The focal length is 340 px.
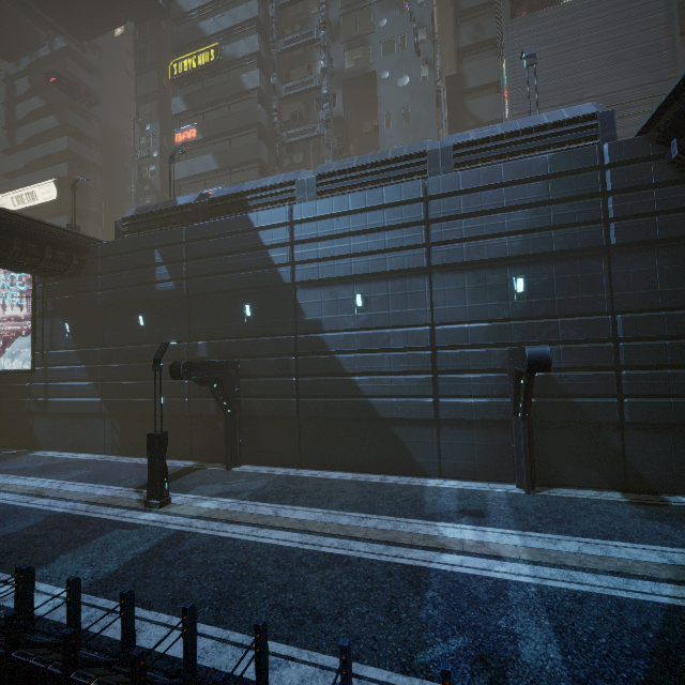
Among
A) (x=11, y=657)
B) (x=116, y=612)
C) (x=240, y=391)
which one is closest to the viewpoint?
(x=11, y=657)

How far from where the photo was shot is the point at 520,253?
12.5m

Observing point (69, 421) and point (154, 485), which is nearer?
point (154, 485)

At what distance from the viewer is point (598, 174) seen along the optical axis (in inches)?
467

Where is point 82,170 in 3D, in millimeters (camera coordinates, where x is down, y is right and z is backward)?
(-19718, -29792, -39312)

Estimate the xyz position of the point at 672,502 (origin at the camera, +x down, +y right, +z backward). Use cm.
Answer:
(492, 1015, -1053)

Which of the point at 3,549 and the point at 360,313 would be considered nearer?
the point at 3,549

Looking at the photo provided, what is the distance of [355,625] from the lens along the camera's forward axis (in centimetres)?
614

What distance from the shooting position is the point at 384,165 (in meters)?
14.9

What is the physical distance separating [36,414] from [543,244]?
93.2 ft

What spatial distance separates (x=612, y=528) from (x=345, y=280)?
11909 millimetres

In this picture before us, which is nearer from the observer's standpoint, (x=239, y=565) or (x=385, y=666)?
(x=385, y=666)

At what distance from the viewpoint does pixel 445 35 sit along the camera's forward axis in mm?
43406

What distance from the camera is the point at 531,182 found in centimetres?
1271

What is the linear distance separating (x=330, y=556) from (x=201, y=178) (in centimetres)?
3131

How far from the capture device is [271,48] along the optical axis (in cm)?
2883

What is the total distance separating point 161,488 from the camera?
11.5 metres

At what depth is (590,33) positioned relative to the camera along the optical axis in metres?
21.8

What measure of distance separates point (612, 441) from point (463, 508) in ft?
19.0

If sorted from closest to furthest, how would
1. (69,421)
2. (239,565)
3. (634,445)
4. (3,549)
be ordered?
(239,565) < (3,549) < (634,445) < (69,421)

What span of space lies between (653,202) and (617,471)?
9040 mm

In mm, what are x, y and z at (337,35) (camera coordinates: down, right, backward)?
(-25992, -408, -29031)

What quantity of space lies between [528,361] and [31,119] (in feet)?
195
